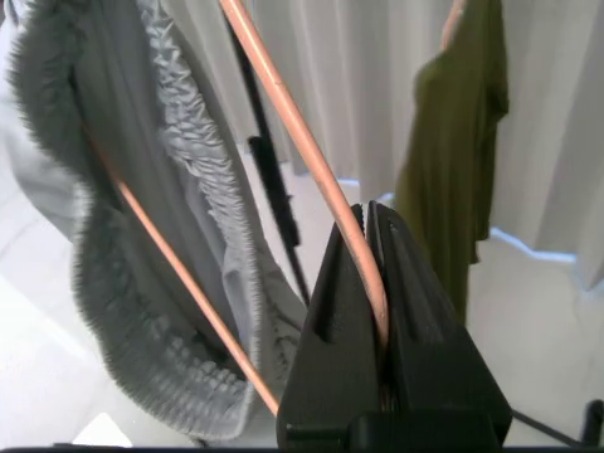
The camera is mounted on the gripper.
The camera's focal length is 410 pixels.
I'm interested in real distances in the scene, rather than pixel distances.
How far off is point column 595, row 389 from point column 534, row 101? roughly 79 centimetres
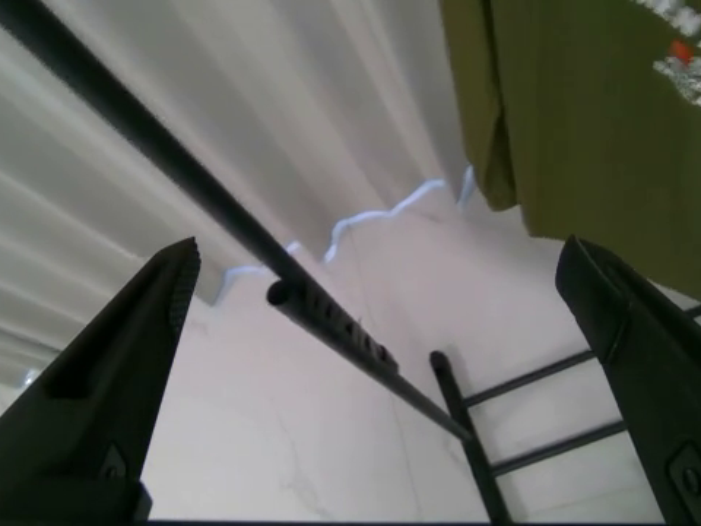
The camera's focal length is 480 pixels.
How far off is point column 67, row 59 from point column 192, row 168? roughly 9 centimetres
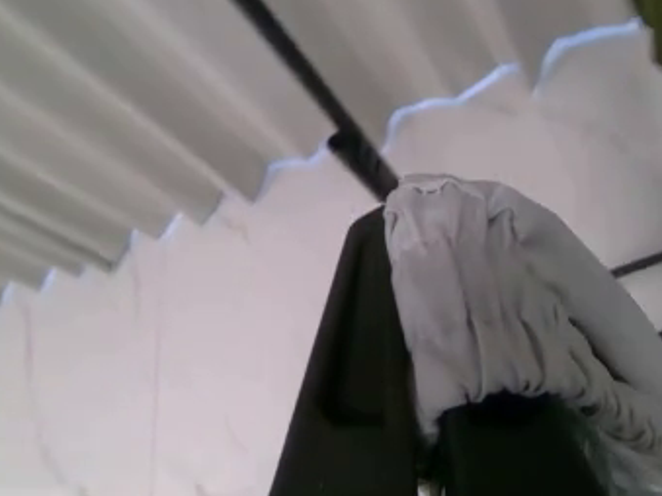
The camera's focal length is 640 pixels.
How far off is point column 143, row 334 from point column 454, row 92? roughly 109 centimetres
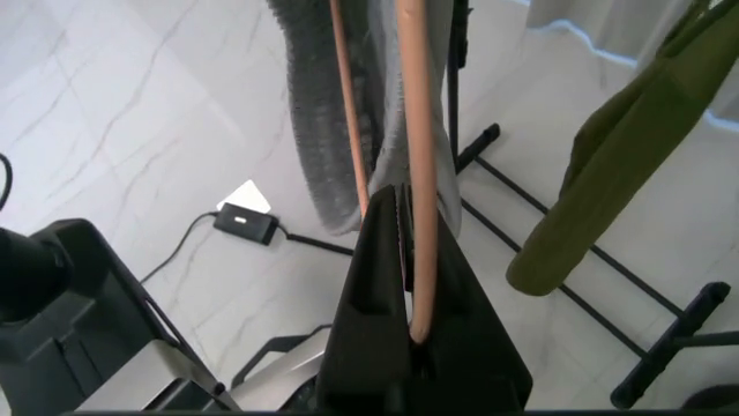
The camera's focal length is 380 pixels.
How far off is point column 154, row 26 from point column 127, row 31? roughly 15 centimetres
